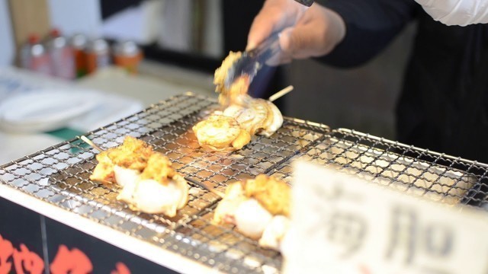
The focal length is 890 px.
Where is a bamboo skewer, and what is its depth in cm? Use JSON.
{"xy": [189, 180], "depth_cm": 103.3}
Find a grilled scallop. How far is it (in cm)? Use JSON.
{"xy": [142, 177], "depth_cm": 99.2}
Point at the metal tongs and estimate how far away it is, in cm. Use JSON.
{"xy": [253, 60], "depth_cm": 119.6}
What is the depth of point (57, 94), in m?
1.686
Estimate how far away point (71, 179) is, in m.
1.042
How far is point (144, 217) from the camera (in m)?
0.979
